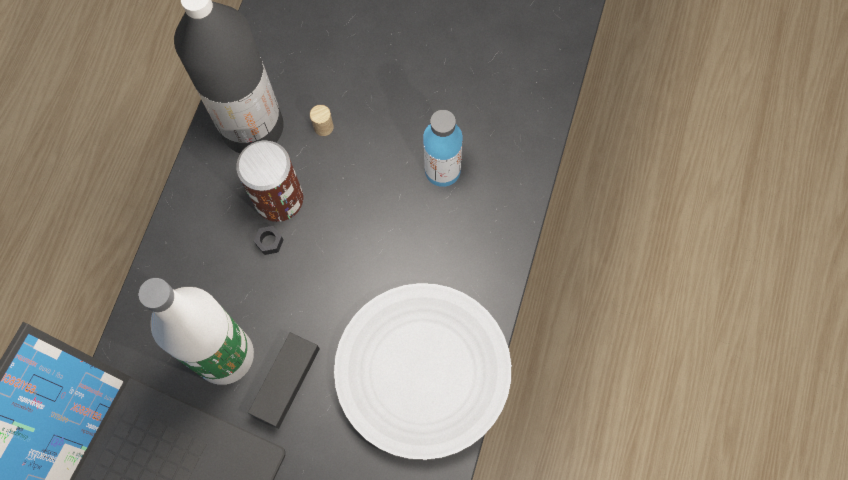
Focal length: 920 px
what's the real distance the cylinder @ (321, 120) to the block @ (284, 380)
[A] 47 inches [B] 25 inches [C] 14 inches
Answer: C
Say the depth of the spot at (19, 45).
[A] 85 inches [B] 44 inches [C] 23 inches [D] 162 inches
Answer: A
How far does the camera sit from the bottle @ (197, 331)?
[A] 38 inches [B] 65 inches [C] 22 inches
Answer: A
